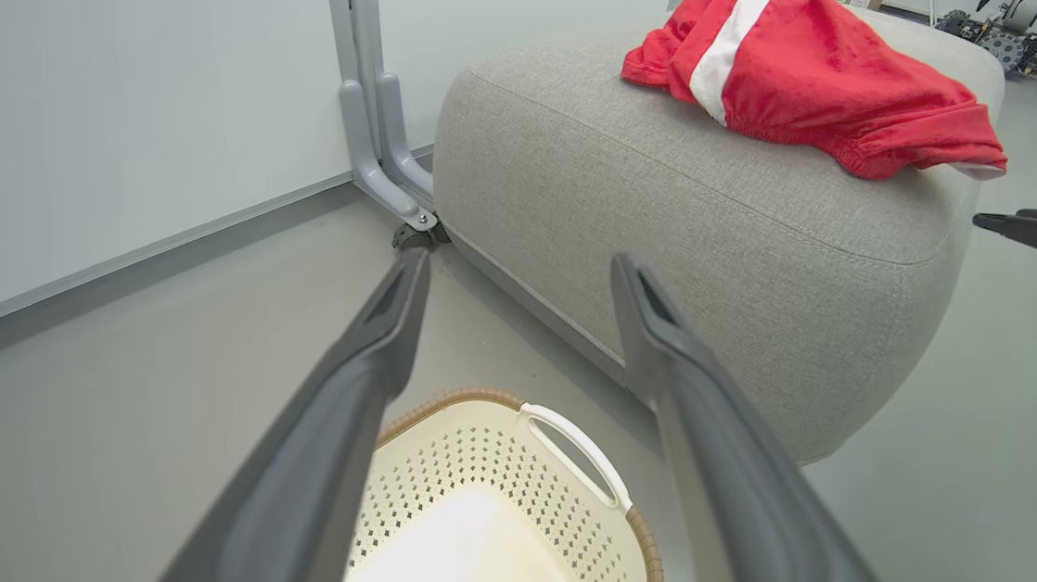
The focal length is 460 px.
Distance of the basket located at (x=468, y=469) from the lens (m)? 0.460m.
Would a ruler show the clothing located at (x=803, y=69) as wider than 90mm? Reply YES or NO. YES.
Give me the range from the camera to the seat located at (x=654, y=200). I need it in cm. 40.0cm.
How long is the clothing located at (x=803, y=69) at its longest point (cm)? 29.9cm.
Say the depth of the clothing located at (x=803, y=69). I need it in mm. 356mm.
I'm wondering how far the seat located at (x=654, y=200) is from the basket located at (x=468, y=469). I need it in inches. 12.7in.
